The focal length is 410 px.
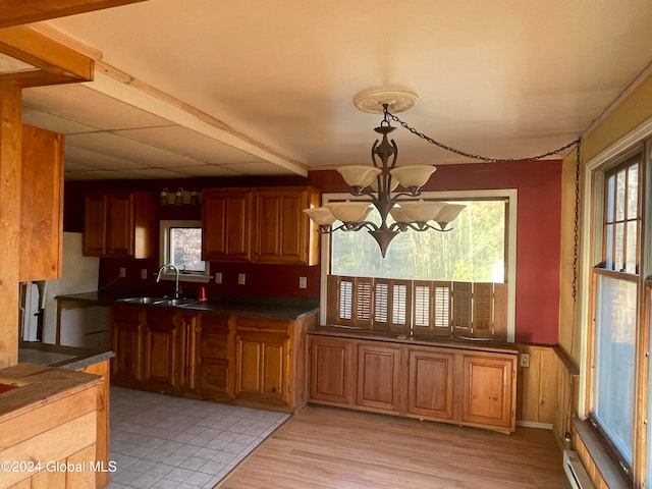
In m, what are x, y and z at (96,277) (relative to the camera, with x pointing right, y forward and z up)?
(-2.78, 4.95, -0.40)

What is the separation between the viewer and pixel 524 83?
6.41 ft

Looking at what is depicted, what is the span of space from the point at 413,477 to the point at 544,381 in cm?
157

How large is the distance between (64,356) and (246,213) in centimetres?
218

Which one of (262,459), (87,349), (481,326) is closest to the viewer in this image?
(87,349)

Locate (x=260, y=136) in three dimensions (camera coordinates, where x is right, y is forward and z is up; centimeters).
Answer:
(-49, 307, 81)

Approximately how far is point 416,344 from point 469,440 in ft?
2.77

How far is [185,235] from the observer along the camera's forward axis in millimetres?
4707

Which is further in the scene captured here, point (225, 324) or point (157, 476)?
point (225, 324)

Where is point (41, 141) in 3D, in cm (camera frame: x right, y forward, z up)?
(-140, 202, 51)

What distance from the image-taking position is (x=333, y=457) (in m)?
2.97

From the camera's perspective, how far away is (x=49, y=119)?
2.29 metres

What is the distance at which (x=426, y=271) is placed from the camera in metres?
3.90

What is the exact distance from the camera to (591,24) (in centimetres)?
143

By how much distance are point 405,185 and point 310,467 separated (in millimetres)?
2060

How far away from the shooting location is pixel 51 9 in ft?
3.80

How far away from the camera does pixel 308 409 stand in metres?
3.88

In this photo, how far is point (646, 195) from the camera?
1.84 m

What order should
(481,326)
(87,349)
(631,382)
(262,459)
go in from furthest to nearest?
(481,326) → (262,459) → (87,349) → (631,382)

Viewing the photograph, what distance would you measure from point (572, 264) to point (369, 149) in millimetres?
1863

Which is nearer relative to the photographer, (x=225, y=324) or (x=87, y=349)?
(x=87, y=349)

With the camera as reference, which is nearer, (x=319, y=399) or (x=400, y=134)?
(x=400, y=134)

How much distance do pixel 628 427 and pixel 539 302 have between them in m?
1.65
